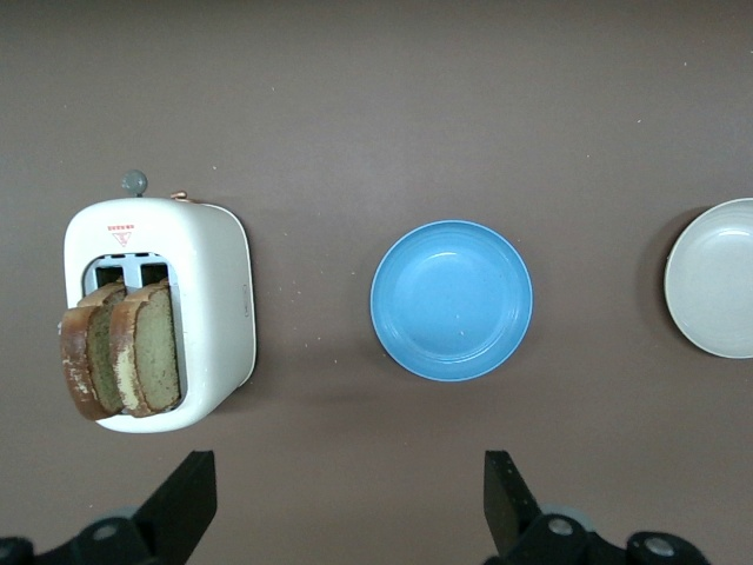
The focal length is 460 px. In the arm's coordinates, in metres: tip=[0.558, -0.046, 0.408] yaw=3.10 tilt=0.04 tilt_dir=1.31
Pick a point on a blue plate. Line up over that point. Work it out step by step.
Blue plate: pixel (451, 288)
Going straight down, the gripper lands at: (374, 298)
Offset right in the picture ≈ 0.096 m
Offset up in the picture ≈ 0.008 m
Picture right, in the arm's axes = (cos(yaw), sin(yaw)) = (cos(3.10), sin(3.10)) = (-0.999, 0.042)
Picture up, in the arm's axes = (-sin(yaw), cos(yaw)) = (-0.042, -0.999)
Move = offset right × picture right + offset up × picture up = 0.096 × (-0.999, 0.042) + 0.008 × (-0.042, -0.999) = (-0.096, -0.004) m
Target = tip + move = (0.558, -0.046) + (-0.096, -0.004) = (0.462, -0.050) m
Distance to move = √((-0.096)² + (-0.004)²) = 0.096 m
Lined up already (within 0.02 m)? 0.096 ≥ 0.02, so no
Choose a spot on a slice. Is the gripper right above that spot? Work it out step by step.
Slice: pixel (85, 328)
Going straight down, the gripper lands at: (374, 298)
Offset right in the picture ≈ -0.225 m
Offset up in the picture ≈ 0.010 m (measured in the arm's xy plane; from this camera angle, the point appears below the landing spot)
Picture right, in the arm's axes = (cos(yaw), sin(yaw)) = (cos(3.10), sin(3.10)) = (-0.999, 0.042)
Picture up, in the arm's axes = (-sin(yaw), cos(yaw)) = (-0.042, -0.999)
Move = offset right × picture right + offset up × picture up = -0.225 × (-0.999, 0.042) + 0.010 × (-0.042, -0.999) = (0.224, -0.019) m
Target = tip + move = (0.558, -0.046) + (0.224, -0.019) = (0.782, -0.065) m
Distance to move = √(0.224² + (-0.019)²) = 0.225 m
Lined up (within 0.02 m)? 0.225 ≥ 0.02, so no
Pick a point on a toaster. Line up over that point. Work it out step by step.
Toaster: pixel (179, 240)
Going straight down, the gripper lands at: (374, 298)
Offset right in the picture ≈ -0.174 m
Offset up in the picture ≈ 0.076 m
Picture right, in the arm's axes = (cos(yaw), sin(yaw)) = (cos(3.10), sin(3.10)) = (-0.999, 0.042)
Picture up, in the arm's axes = (-sin(yaw), cos(yaw)) = (-0.042, -0.999)
Move = offset right × picture right + offset up × picture up = -0.174 × (-0.999, 0.042) + 0.076 × (-0.042, -0.999) = (0.171, -0.083) m
Target = tip + move = (0.558, -0.046) + (0.171, -0.083) = (0.729, -0.129) m
Distance to move = √(0.171² + (-0.083)²) = 0.190 m
Lined up already (within 0.02 m)? 0.190 ≥ 0.02, so no
